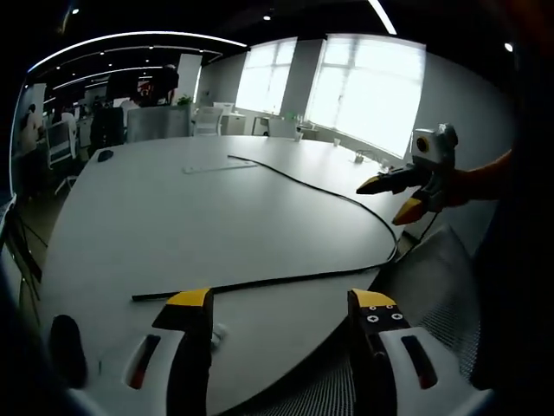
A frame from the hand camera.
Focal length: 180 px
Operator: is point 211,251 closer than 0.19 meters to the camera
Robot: no
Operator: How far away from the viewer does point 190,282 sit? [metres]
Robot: Approximately 0.23 meters.
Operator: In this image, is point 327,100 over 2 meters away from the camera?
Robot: yes
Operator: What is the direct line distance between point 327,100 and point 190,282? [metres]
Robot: Best guess: 3.37 meters.
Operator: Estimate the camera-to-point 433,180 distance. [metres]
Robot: Approximately 0.21 meters.
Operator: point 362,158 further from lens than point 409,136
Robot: no
